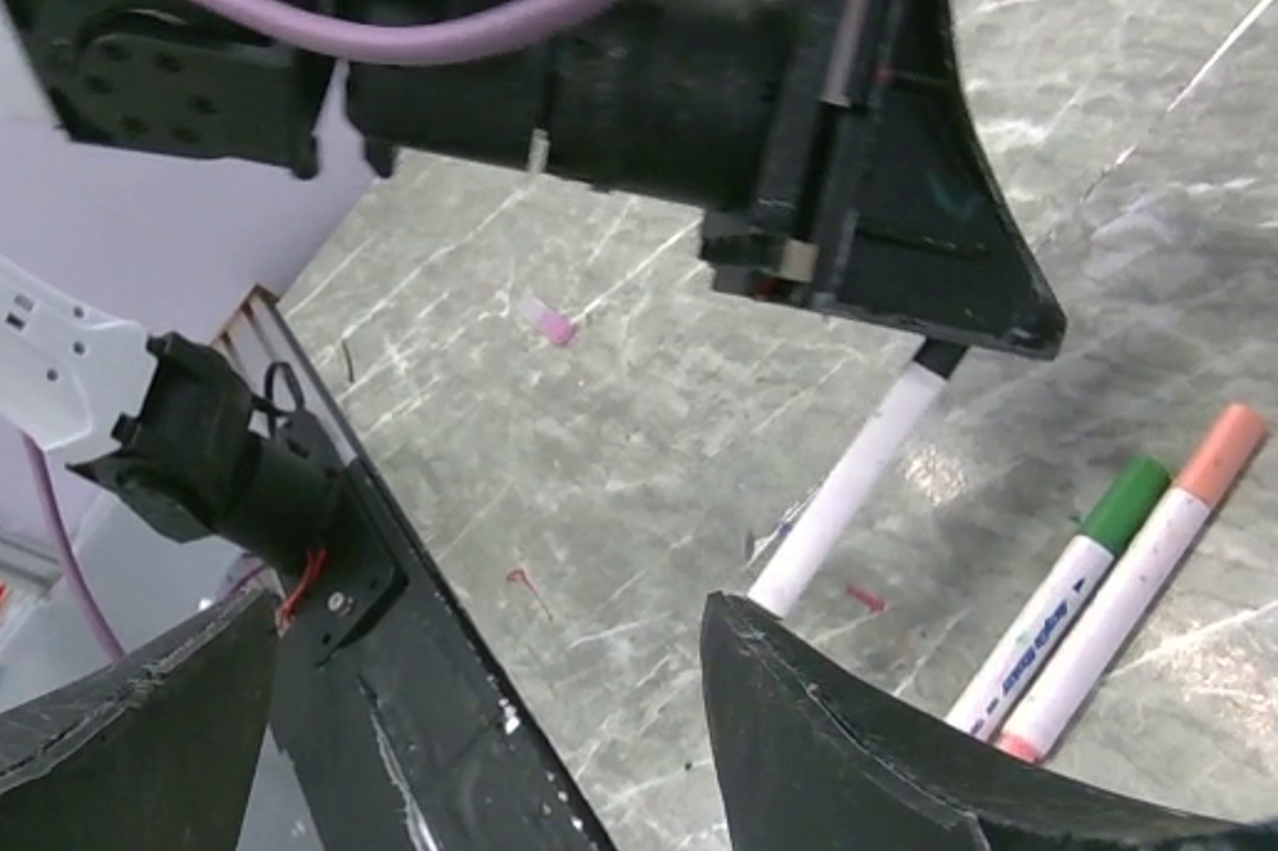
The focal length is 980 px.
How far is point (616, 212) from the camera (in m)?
0.530
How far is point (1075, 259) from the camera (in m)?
0.342
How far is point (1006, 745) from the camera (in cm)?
28.2
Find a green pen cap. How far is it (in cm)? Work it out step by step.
Pixel: (1140, 487)
Edge pixels: (1098, 542), (1156, 462)
Apparent size = sqrt((1156 - 1098)**2 + (542 - 462)**2) = 99 px
Actual size ~ 3.1 cm
Distance = focal length * actual size / apparent size = 980 * 3.1 / 99 = 30.7 cm
